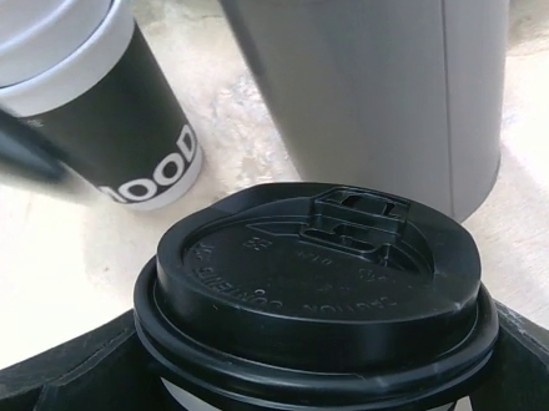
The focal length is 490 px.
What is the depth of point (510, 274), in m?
0.220
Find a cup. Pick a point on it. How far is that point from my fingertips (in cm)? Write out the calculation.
Where the fingertips would meet: at (322, 299), depth ≈ 14.9 cm
Cup: at (318, 319), depth ≈ 8.7 cm
Forward = object depth − fingertip depth = 8.7 − 14.9 = -6.2 cm
Right of the fingertips ≈ 0.0 cm
Down from the fingertips ≈ -0.4 cm
Straight-line distance = √(forward² + right² + down²) = √((-6.2)² + 0.0² + (-0.4)²) = 6.2 cm
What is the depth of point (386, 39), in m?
0.145
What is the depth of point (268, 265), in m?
0.111
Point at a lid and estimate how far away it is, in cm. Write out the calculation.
Pixel: (305, 282)
Opposite edges: (135, 303), (480, 288)
Span in the image = √((480 − 135)² + (303 − 288)²) = 345 px
Actual span ≈ 7.5 cm
Distance from the camera = focal length × actual span / span in the image = 490 × 7.5 / 345 = 10.7 cm
